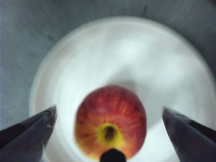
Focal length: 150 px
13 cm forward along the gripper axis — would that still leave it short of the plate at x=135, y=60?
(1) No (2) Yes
1
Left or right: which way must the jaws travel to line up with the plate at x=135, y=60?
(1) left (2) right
2
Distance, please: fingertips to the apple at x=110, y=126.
1.5 cm.
